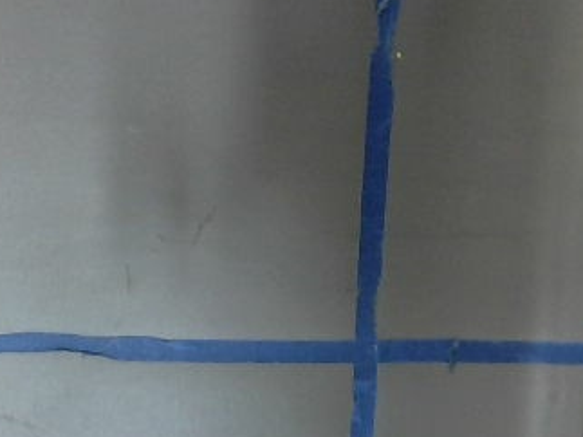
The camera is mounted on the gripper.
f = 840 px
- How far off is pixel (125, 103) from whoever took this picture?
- 33.3 cm
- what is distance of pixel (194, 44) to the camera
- 33.4 cm
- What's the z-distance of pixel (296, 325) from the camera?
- 35.2 cm
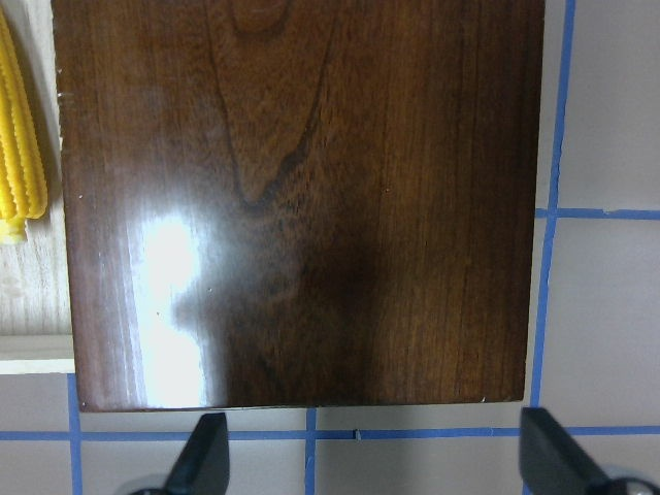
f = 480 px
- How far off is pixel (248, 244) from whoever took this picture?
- 27.4 cm
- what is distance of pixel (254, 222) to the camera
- 27.3 cm
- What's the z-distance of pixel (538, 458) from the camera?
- 13.1 cm
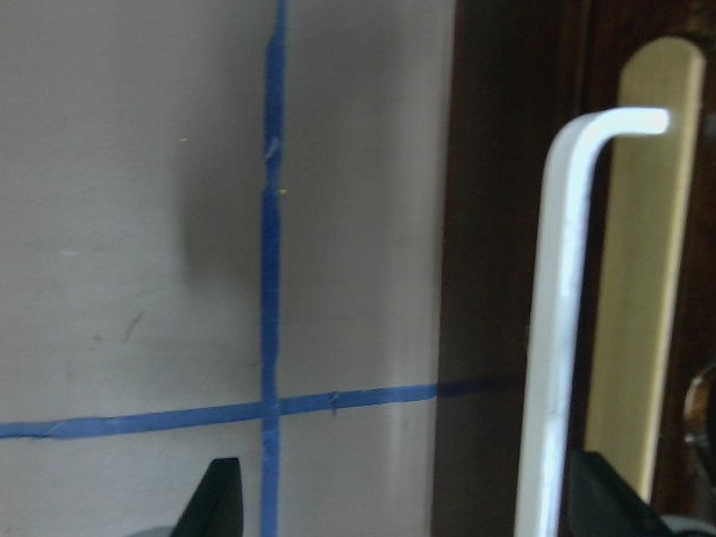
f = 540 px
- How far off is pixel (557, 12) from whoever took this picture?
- 20.8 cm
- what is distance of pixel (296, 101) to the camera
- 28.6 cm
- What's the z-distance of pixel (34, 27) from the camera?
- 24.8 cm
